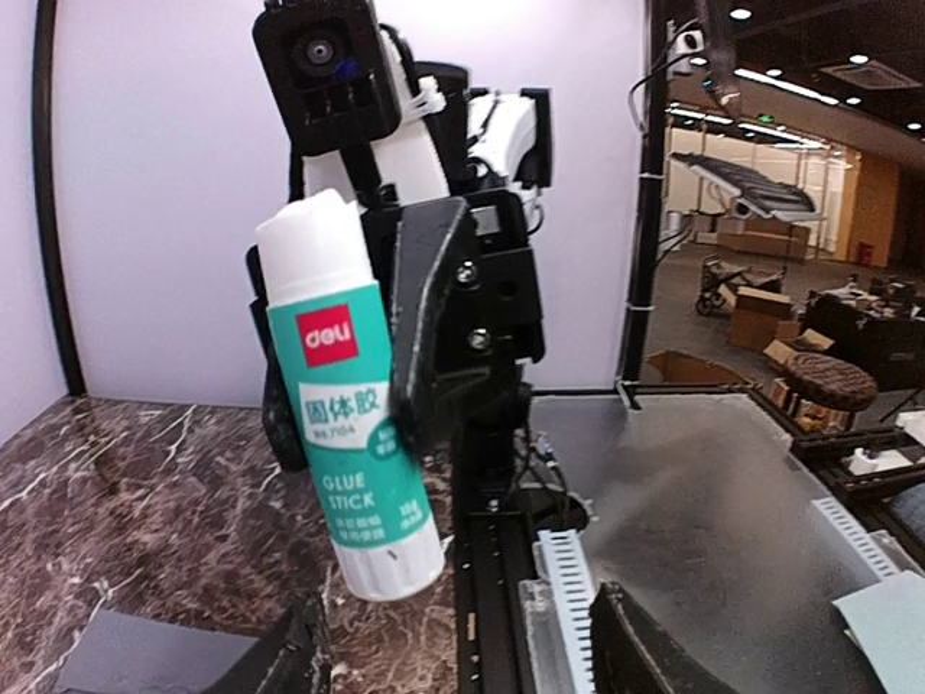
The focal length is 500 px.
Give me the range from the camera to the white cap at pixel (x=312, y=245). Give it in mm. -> 86
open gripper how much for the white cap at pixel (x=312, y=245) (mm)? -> 20
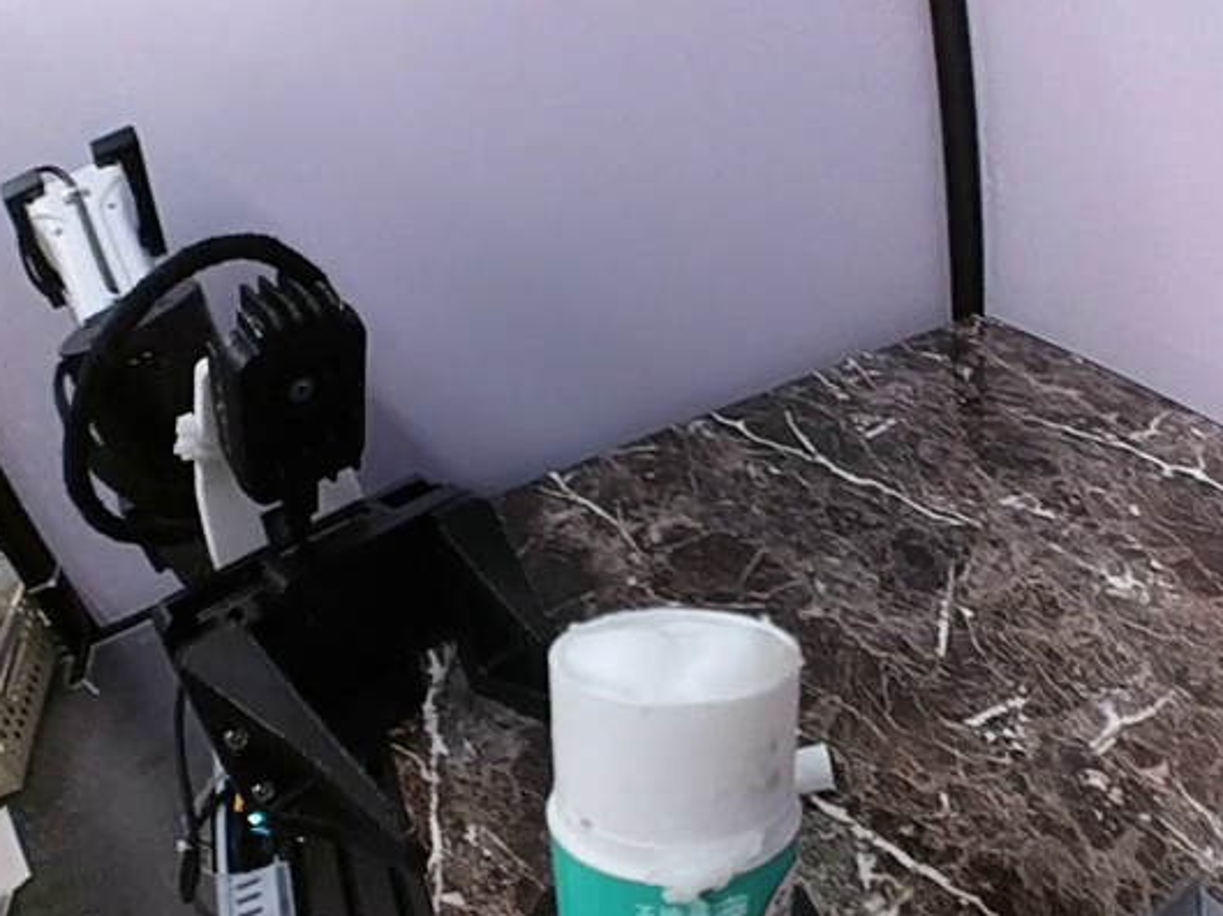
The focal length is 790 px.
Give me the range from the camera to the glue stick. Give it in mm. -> 58
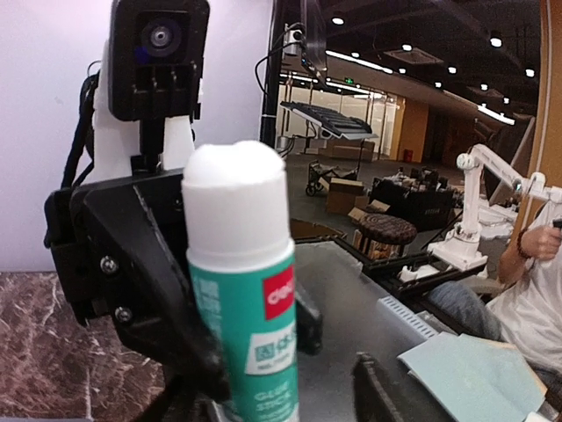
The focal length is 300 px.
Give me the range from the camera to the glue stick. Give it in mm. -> 56
